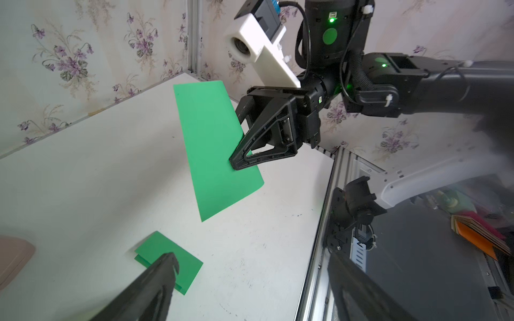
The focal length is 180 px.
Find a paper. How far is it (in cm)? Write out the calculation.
Location: (211, 133)
Edge pixels: (206, 82), (233, 204)
Size in pixels = sqrt((233 - 206)**2 + (204 - 82)**2) = 125 px
Physical size ~ 11.4 cm
Distance from the camera = focal length * physical size / size in pixels = 180 * 11.4 / 125 = 16.4 cm
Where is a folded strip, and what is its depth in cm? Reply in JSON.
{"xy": [189, 267], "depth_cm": 36.3}
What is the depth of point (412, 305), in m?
0.437
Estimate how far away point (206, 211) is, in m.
0.161
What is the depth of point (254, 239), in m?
0.433
